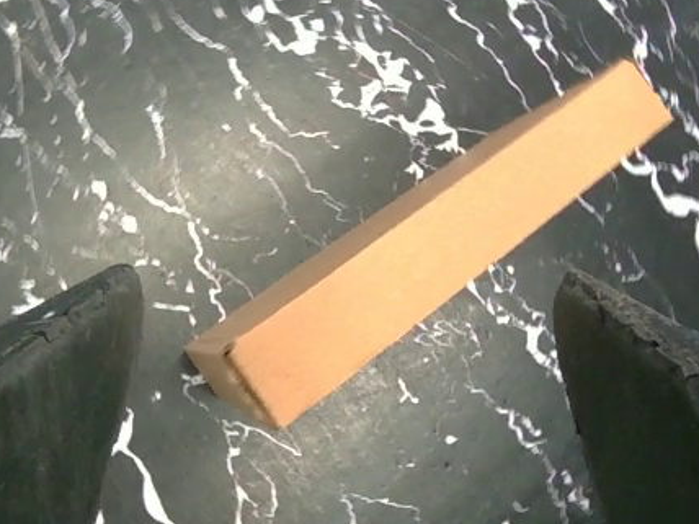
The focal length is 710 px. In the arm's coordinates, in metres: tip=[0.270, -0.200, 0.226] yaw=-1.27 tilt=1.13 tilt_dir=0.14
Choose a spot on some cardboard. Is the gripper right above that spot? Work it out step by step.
Cardboard: at (291, 346)
Where the gripper would land: (257, 305)
Error right in the picture ~ 0.007 m
Error up in the picture ~ -0.015 m
Picture right, in the arm's axes = (cos(yaw), sin(yaw)) = (cos(-1.27), sin(-1.27)) = (0.296, -0.955)
Picture up, in the arm's axes = (-sin(yaw), cos(yaw)) = (0.955, 0.296)
Move = error right * picture right + error up * picture up = 0.007 * (0.296, -0.955) + (-0.015) * (0.955, 0.296) = (-0.012, -0.011) m
New position = tip + move = (0.270, -0.200) + (-0.012, -0.011) = (0.258, -0.211) m
Distance to move = sqrt((-0.012)**2 + (-0.011)**2) = 0.016 m
Lined up (within 0.02 m)? 0.016 < 0.02, so yes
